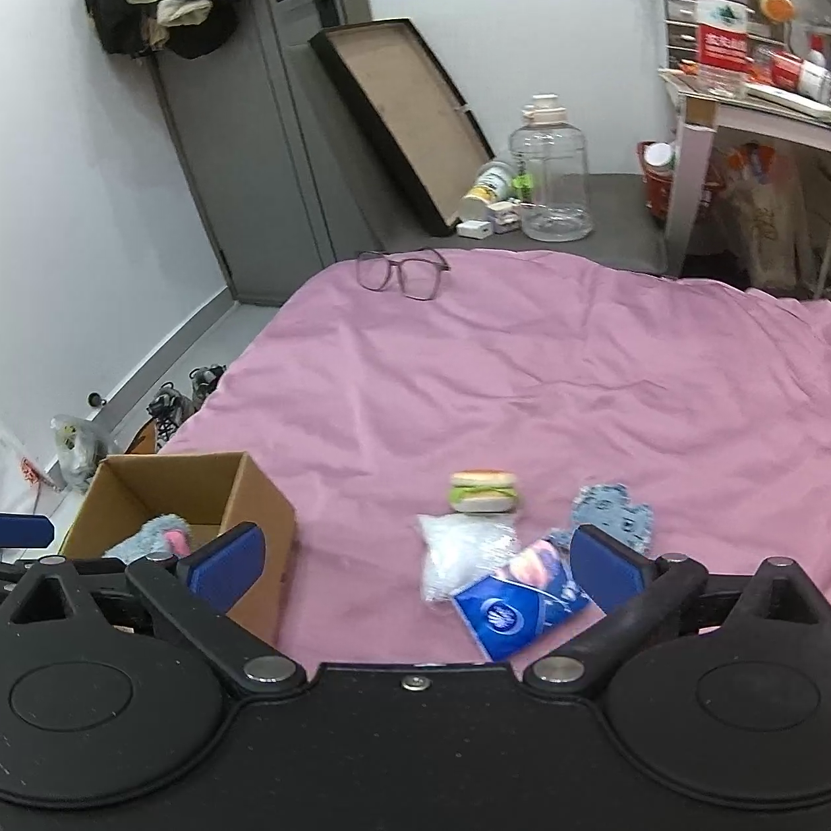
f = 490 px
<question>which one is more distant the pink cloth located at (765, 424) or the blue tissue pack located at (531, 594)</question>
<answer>the pink cloth</answer>
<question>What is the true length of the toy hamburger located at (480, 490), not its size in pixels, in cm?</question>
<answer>about 4.9 cm</answer>
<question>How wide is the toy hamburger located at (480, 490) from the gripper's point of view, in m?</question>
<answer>about 0.031 m</answer>
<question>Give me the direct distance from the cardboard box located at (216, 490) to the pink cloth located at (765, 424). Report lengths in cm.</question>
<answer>about 46.4 cm</answer>
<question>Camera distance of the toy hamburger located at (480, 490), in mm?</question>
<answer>about 336 mm</answer>
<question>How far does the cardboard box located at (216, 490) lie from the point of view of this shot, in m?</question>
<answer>about 0.362 m</answer>
